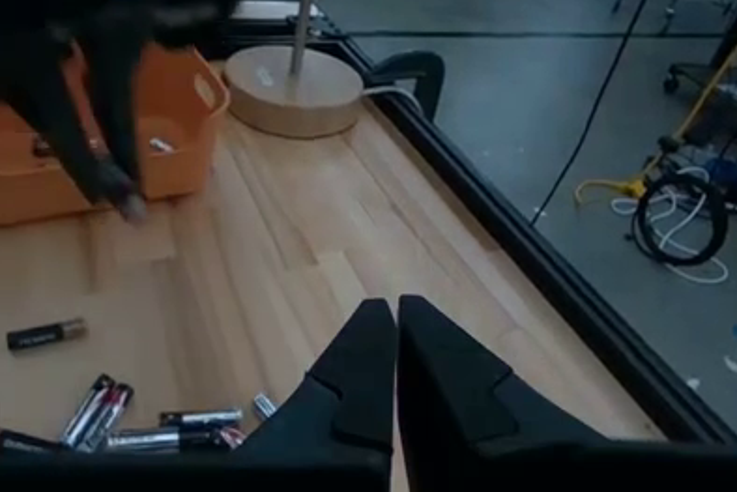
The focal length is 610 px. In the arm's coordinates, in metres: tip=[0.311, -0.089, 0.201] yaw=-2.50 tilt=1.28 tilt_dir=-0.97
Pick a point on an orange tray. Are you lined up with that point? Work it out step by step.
Orange tray: pixel (12, 188)
Spot straight below the gripper: below the image
Error right in the image ~ -0.189 m
Error up in the image ~ 0.250 m
Image right, in the arm's axes = (cos(yaw), sin(yaw)) = (cos(-2.50), sin(-2.50)) = (-0.801, -0.598)
Image up, in the arm's axes = (-sin(yaw), cos(yaw)) = (0.598, -0.801)
Move = error right * image right + error up * image up = -0.189 * (-0.801, -0.598) + 0.250 * (0.598, -0.801) = (0.301, -0.087) m
New position = tip + move = (0.311, -0.089) + (0.301, -0.087) = (0.612, -0.176) m
Distance to move = sqrt(0.301**2 + (-0.087)**2) = 0.313 m
Lined up (within 0.02 m)? 0.313 >= 0.02, so no
